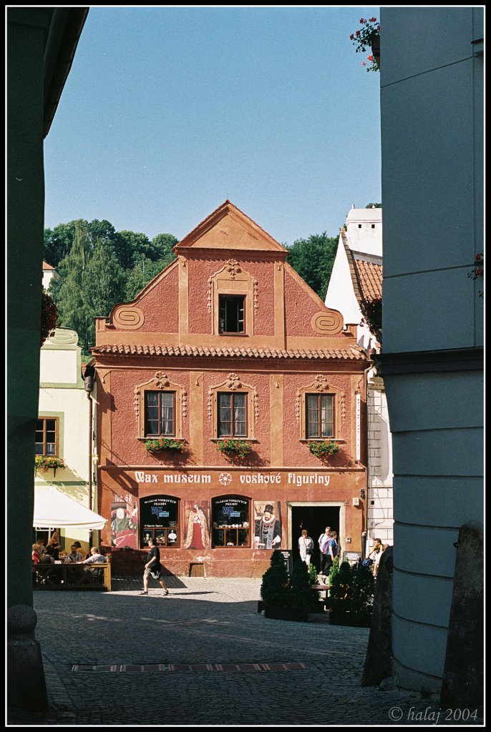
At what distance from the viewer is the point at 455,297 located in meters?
9.97

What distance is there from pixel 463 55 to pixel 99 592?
18.6 metres

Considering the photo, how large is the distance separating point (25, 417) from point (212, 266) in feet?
74.5

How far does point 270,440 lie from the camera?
31.4 m

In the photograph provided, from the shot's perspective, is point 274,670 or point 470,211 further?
point 274,670

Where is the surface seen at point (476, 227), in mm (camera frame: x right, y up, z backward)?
(2281, 1369, -9789)

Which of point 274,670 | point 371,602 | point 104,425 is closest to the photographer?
point 274,670

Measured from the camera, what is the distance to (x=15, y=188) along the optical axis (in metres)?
9.50

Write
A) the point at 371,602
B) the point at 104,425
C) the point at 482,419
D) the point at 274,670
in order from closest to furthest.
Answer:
the point at 482,419, the point at 274,670, the point at 371,602, the point at 104,425

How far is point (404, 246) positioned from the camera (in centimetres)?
1056

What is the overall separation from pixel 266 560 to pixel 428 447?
20.9 m

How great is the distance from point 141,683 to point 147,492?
19.0 meters

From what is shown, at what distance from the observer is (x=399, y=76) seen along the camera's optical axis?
10742 mm

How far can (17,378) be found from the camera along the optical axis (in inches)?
368

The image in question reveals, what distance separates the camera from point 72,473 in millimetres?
31359

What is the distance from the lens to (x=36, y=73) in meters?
9.84

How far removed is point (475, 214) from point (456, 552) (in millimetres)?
3324

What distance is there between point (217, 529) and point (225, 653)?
54.2 feet

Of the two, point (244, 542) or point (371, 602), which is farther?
point (244, 542)

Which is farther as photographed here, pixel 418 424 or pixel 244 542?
pixel 244 542

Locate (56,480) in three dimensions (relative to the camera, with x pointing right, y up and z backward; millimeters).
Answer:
(-5945, -3621, -31219)

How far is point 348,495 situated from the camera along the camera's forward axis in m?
31.5

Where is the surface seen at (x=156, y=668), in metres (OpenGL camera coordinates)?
(-1.12, -3.80, -12.42)
